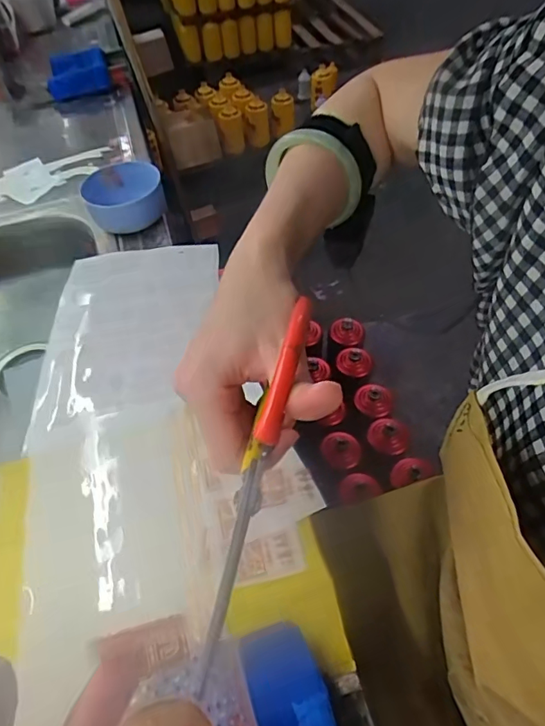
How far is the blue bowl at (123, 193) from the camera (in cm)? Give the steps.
Edge pixels: (81, 196), (164, 196)
Actual size ≈ 11.6 cm
Size in the image = 164 - 81 = 83 px
Focal length ≈ 490 px
Depth = focal length × actual size / size in the image = 490 × 11.6 / 83 = 68.5 cm
